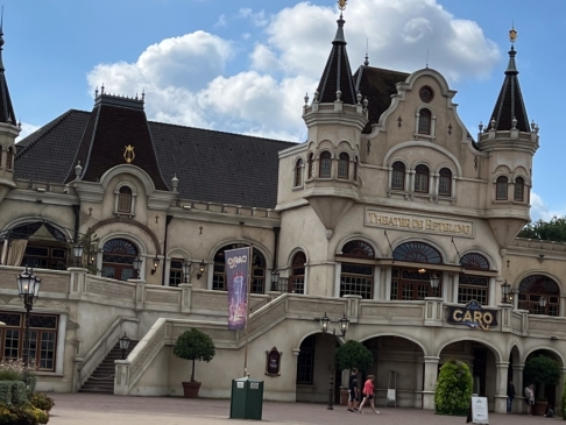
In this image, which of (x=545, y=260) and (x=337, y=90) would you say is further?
(x=545, y=260)

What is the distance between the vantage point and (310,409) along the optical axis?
137ft

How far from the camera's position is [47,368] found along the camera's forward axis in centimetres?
4128

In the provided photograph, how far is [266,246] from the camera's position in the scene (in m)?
55.6

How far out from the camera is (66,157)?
54343 millimetres

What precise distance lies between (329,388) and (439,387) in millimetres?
6231

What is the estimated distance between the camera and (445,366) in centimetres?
4436

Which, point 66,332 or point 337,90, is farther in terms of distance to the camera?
point 337,90

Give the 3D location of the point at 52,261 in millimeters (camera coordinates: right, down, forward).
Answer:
(-9894, 2109, 50190)

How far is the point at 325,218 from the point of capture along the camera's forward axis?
168 ft

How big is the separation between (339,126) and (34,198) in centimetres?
1365

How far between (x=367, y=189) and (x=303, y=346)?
7.99 m

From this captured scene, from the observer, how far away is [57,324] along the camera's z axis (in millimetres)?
41869

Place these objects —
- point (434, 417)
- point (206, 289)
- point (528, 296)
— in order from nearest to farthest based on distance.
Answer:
point (434, 417) → point (206, 289) → point (528, 296)

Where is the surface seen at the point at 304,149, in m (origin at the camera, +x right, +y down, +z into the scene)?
(0.97, -2.82, 52.81)

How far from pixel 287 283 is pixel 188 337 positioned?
1346 centimetres

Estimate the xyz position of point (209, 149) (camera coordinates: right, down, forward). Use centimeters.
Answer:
(-380, -322, 6028)

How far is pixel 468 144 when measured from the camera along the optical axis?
2160 inches

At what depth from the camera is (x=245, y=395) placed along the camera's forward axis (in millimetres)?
32231

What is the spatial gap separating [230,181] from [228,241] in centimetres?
527

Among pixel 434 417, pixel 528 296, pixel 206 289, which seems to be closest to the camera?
pixel 434 417

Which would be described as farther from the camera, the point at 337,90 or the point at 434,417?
the point at 337,90

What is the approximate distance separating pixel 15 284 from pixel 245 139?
2277cm
